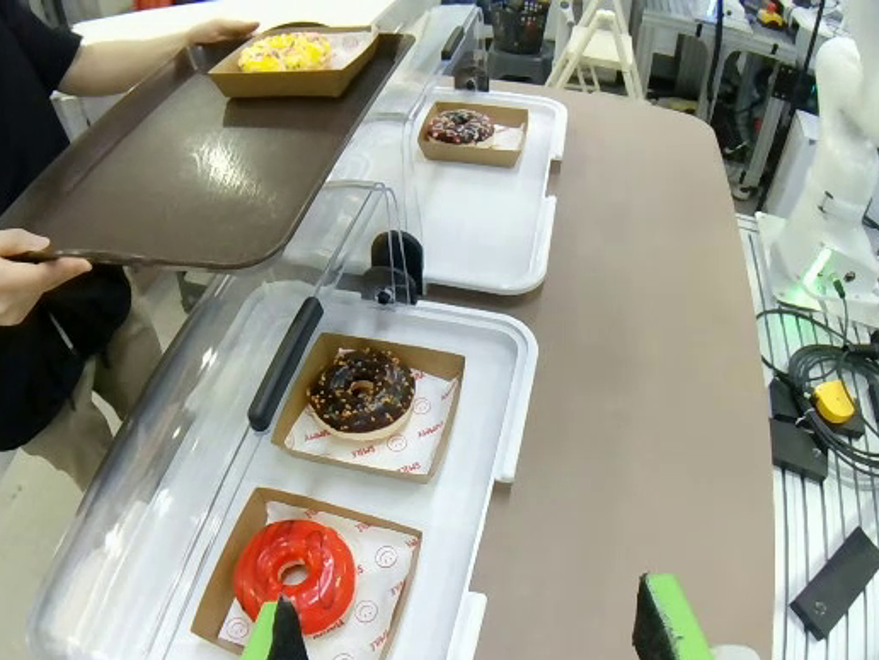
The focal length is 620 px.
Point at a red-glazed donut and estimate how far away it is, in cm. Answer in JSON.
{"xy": [290, 544], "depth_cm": 45.1}
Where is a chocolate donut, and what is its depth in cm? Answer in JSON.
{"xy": [363, 396], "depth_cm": 53.1}
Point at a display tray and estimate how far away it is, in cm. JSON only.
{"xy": [188, 178], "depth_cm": 47.0}
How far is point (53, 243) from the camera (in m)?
0.441
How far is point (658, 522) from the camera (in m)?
0.494
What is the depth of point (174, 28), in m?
1.449
